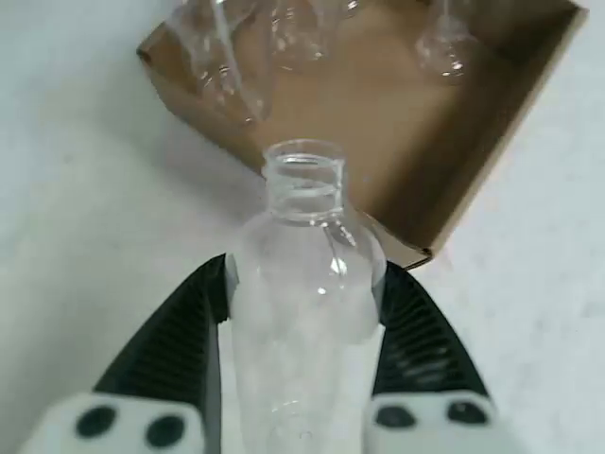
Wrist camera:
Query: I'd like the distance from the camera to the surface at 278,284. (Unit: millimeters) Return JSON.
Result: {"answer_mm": 133}
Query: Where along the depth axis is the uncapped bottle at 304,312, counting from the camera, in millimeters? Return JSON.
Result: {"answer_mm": 137}
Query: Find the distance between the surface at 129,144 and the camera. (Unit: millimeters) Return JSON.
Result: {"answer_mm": 239}
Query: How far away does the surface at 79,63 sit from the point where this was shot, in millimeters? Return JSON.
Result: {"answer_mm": 252}
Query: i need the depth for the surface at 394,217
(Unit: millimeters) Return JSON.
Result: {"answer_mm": 243}
